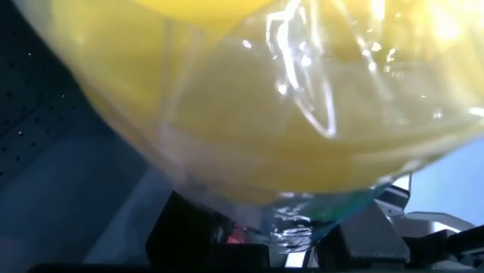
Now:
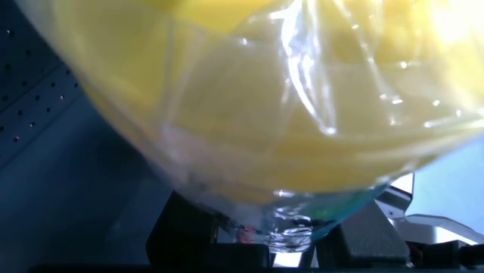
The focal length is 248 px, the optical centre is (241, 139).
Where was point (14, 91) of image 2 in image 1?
[16, 115]
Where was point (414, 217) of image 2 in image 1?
[413, 214]
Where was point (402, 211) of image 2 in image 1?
[401, 209]
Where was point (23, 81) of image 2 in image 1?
[23, 106]
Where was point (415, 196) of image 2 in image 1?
[412, 193]
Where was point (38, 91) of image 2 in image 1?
[37, 114]
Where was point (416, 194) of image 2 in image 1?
[413, 191]
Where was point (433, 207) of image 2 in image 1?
[432, 203]
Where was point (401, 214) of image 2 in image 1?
[400, 212]
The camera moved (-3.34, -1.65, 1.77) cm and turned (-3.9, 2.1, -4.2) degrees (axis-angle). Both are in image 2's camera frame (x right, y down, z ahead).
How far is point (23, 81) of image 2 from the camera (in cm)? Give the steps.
Same point in image 1: (23, 106)
Lens distortion: small
Corrected for the turn = (23, 106) rotated by (3.9, -2.1, 4.2) degrees = (7, 70)
Shift in x = 7 - 23 = -16 px
Pixels from centre = 7 - 241 = -234 px
Depth = (focal length * move right - pixels from centre * move ahead) / shift = (248 * (-3.34) - (-234) * 1.77) / (-16) = (-828.32 - (-414.18)) / (-16) = -414.14 / (-16) = 25.9 cm
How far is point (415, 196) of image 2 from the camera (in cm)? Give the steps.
Same point in image 1: (412, 193)
Lens distortion: small
Corrected for the turn = (412, 193) rotated by (3.9, -2.1, 4.2) degrees = (393, 186)
Shift in x = 393 - 415 = -22 px
Pixels from centre = 393 - 241 = 152 px
Depth = (focal length * move right - pixels from centre * move ahead) / shift = (248 * (-3.34) - 152 * 1.77) / (-22) = (-828.32 - 269.04) / (-22) = -1097.36 / (-22) = 49.9 cm
